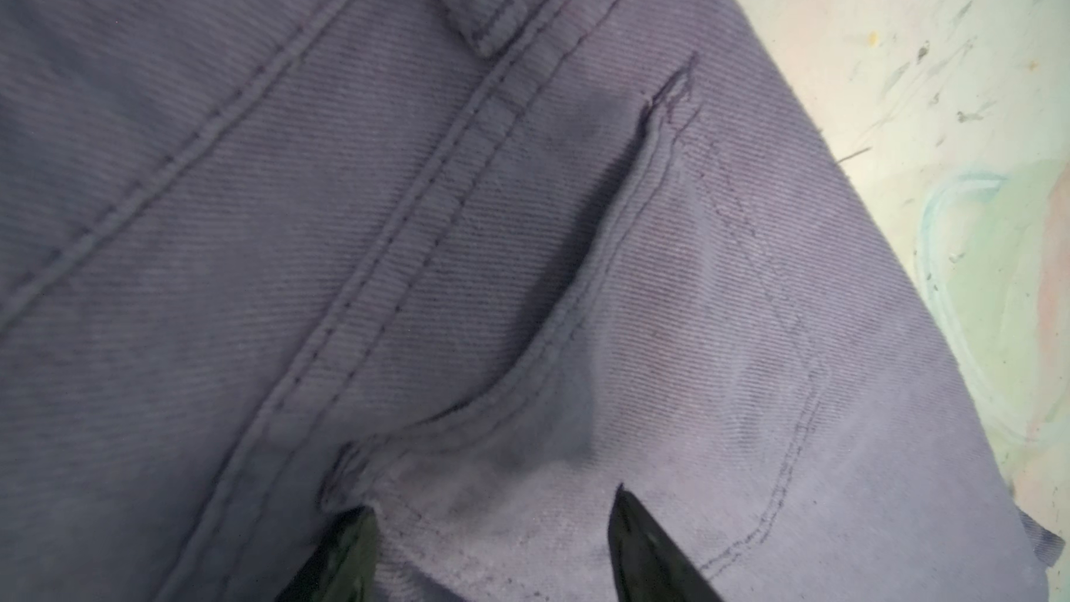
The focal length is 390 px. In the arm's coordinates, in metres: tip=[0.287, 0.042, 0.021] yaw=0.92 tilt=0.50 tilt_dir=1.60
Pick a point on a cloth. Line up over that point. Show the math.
Cloth: pixel (406, 223)
Spot straight below the gripper: (495, 482)
Offset right in the image ≈ -0.019 m
Offset up in the image ≈ 0.060 m
Image right, in the arm's axes = (cos(yaw), sin(yaw)) = (cos(0.92), sin(0.92)) = (0.606, 0.796)
Image up, in the arm's axes = (-sin(yaw), cos(yaw)) = (-0.796, 0.606)
Move = offset right · image right + offset up · image up = -0.019 · (0.606, 0.796) + 0.060 · (-0.796, 0.606) = (-0.059, 0.021) m
New position = tip + move = (0.287, 0.042) + (-0.059, 0.021) = (0.228, 0.063) m
Length of the move = √((-0.059)² + 0.021²) = 0.063 m
Lined up before the move (within 0.02 m)? 0.063 ≥ 0.02, so no
